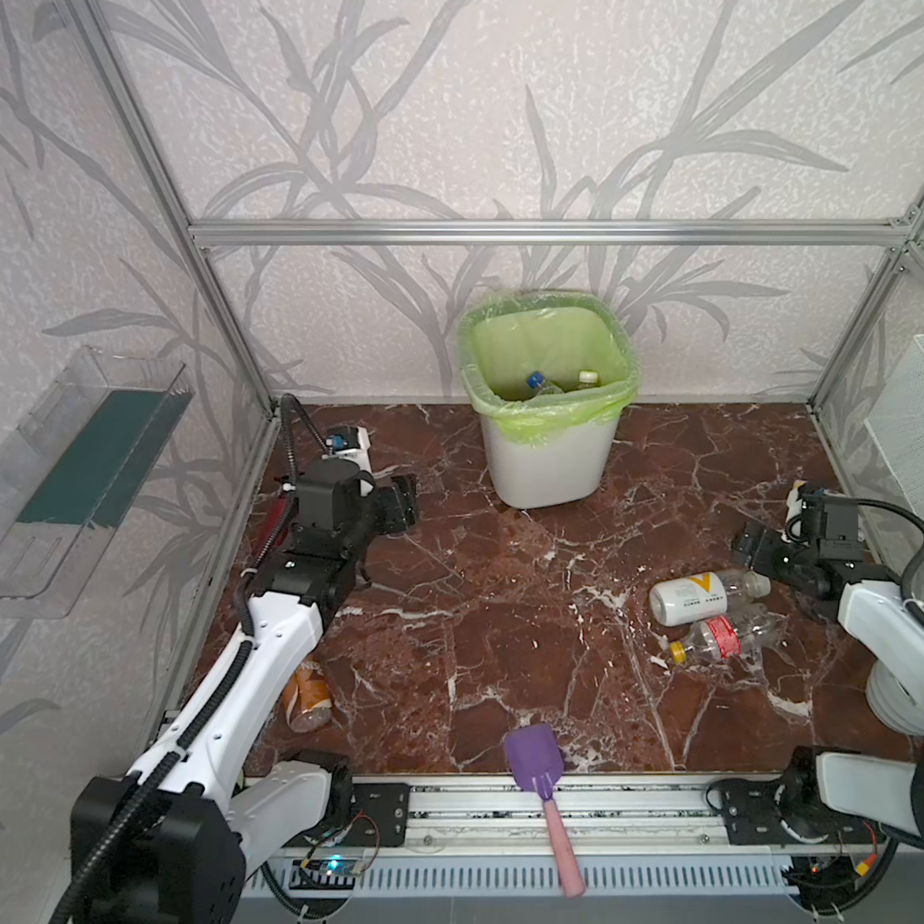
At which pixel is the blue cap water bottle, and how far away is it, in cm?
(538, 380), 106.0 cm
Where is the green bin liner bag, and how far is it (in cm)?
(541, 367), 108.1 cm
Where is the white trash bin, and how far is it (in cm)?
(565, 468), 105.8 cm
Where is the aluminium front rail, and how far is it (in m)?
(452, 817), 0.765 m
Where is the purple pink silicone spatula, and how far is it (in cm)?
(536, 758), 78.8 cm
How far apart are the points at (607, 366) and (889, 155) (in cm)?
53.9
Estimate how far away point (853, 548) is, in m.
0.692
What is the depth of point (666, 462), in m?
1.146
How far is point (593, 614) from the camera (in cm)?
93.4
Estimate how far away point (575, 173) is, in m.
0.924
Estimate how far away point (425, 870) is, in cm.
71.5
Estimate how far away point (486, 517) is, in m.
1.059
